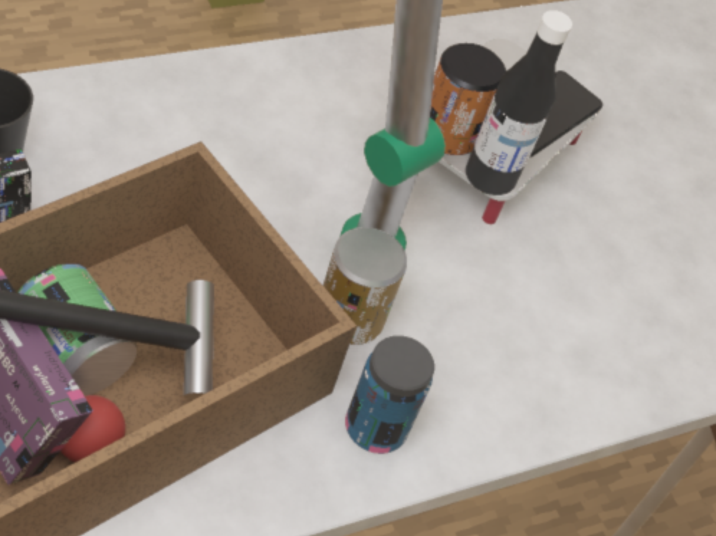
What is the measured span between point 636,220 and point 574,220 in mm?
79

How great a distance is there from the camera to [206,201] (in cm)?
129.9

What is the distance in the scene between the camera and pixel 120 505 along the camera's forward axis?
3.720 ft

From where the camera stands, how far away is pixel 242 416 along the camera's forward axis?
3.814ft

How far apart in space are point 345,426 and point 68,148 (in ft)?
1.460

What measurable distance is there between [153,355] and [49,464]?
0.500 ft

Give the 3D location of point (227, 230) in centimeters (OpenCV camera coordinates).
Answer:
(-13.2, -3.8, 128.6)

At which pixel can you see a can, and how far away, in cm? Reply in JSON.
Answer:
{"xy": [365, 279], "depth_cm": 122.6}

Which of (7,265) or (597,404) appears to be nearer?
(7,265)

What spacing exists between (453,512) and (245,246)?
3.719 feet

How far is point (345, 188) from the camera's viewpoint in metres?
1.439

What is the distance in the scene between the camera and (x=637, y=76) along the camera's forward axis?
1.662 meters

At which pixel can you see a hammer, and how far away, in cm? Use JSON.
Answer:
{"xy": [91, 319], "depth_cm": 112.9}

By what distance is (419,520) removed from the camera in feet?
7.362

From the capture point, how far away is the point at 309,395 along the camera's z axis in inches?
48.64

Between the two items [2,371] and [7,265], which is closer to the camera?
[2,371]

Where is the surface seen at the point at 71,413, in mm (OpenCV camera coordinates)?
(-244, 124, 1083)

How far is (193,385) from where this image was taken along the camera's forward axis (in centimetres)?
117.4
